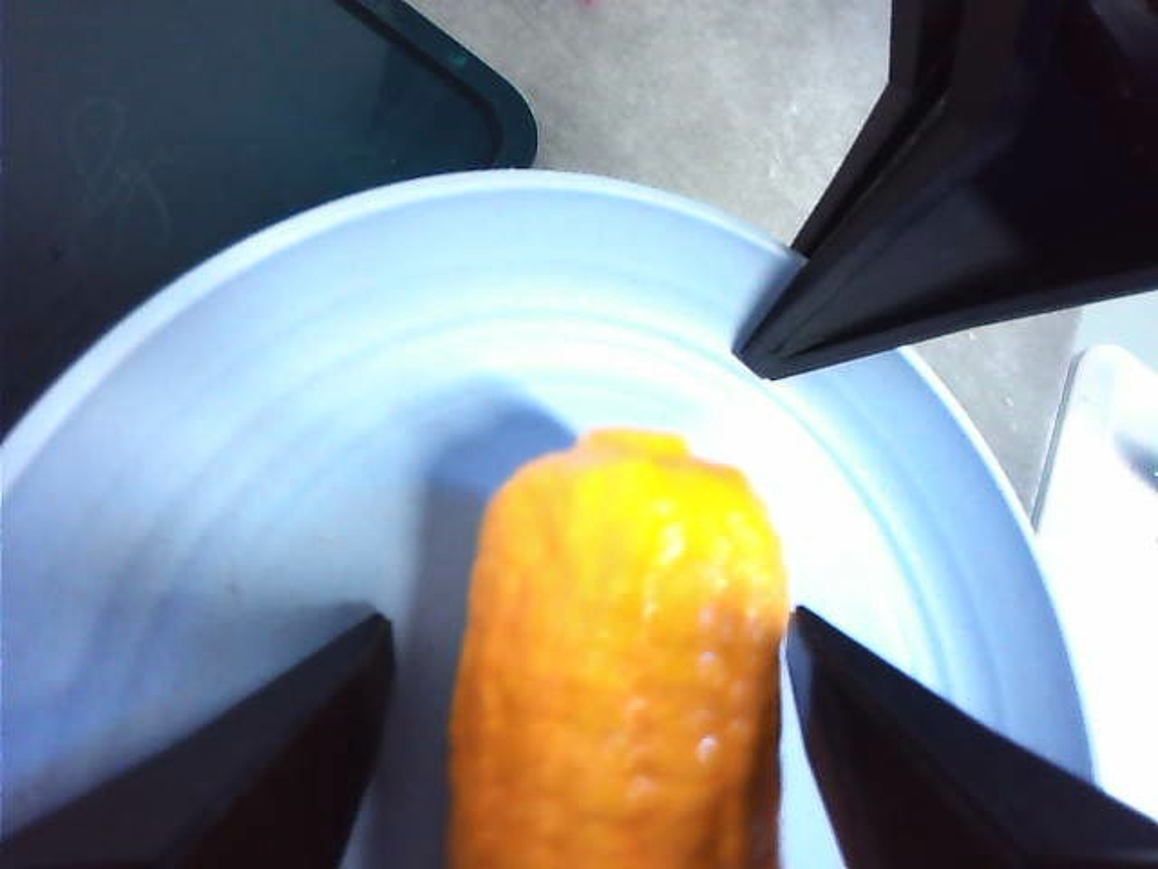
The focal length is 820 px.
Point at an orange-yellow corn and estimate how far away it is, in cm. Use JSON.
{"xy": [616, 672], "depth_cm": 10.0}
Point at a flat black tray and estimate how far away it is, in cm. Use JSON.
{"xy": [183, 147], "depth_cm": 24.2}
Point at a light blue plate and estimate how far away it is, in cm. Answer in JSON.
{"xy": [237, 455], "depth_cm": 11.8}
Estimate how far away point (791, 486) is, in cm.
16.0
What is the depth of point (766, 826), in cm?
10.5
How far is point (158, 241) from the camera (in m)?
0.232
